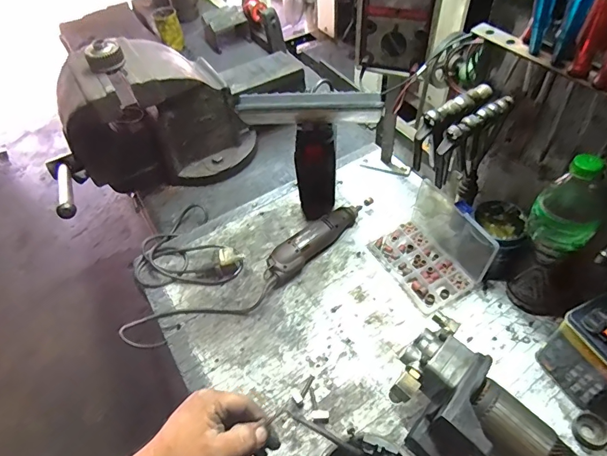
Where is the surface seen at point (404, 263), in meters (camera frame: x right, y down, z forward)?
(0.178, 0.063, 0.734)

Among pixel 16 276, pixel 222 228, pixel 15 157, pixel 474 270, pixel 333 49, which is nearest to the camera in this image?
pixel 474 270

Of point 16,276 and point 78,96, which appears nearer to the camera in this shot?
point 78,96

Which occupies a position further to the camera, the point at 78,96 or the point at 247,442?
the point at 78,96

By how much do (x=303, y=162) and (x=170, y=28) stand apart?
0.882 m

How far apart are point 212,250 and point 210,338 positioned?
180mm

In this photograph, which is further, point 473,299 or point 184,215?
point 184,215

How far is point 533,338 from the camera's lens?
63.7 cm

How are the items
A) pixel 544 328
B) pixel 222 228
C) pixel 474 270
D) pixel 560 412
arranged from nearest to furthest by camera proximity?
pixel 560 412 → pixel 544 328 → pixel 474 270 → pixel 222 228

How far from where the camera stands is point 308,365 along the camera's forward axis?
0.634 metres

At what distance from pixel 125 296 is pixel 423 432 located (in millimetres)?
1642

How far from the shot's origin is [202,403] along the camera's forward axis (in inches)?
16.11

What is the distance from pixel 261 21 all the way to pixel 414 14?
0.787 m

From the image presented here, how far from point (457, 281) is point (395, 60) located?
0.381 metres

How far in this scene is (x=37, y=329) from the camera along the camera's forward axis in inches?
68.58

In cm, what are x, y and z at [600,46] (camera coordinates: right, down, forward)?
(30.4, -18.5, 42.9)

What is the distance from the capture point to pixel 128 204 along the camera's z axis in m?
2.120

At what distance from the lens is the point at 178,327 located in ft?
2.279

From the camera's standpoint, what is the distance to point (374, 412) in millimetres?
586

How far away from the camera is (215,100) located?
2.872 feet

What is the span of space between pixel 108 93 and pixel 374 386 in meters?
0.657

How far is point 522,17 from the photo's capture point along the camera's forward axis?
52.5 centimetres

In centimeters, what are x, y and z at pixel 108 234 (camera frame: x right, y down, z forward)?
(-94.4, 3.2, 200.7)
